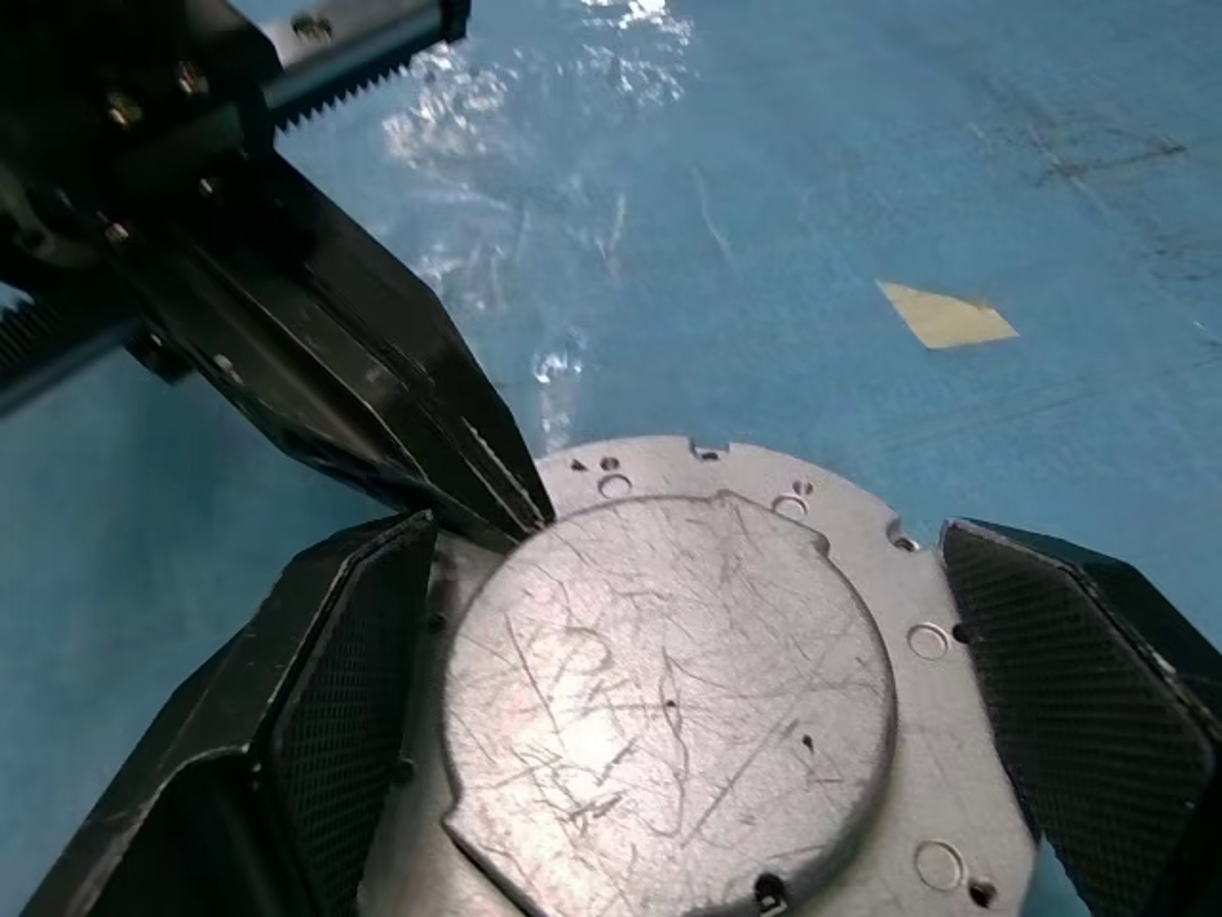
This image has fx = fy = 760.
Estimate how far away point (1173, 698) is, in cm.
6.2
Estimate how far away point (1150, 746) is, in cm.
6.3
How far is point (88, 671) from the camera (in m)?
0.150
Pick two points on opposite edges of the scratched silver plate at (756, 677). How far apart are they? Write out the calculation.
True size ≈ 6.6 cm
Endpoints: (422, 677), (972, 677)
Size in the image = 972 - 422 = 550 px
